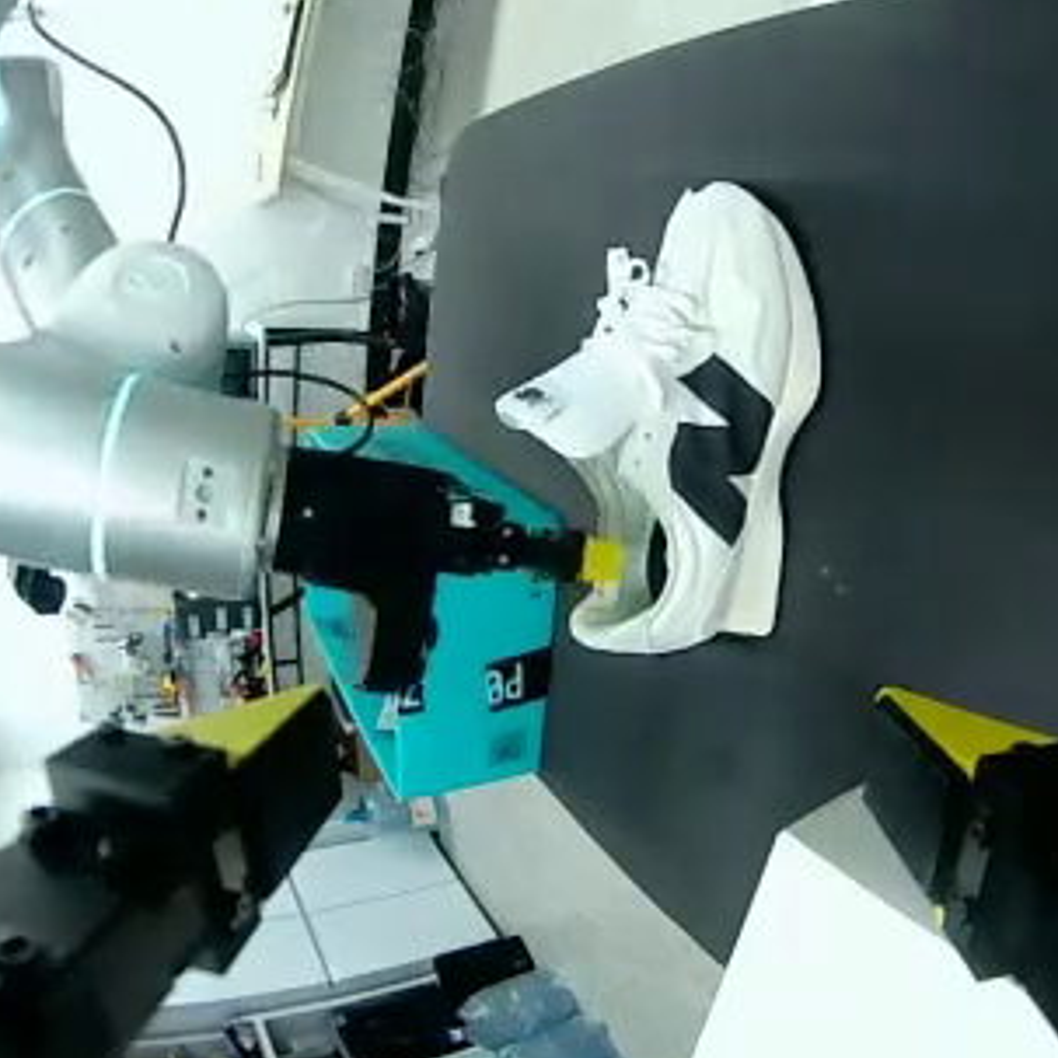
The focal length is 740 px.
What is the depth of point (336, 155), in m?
3.155
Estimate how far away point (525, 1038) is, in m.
2.034
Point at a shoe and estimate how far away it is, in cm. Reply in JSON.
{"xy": [682, 410], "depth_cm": 39.9}
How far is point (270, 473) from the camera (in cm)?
29.8
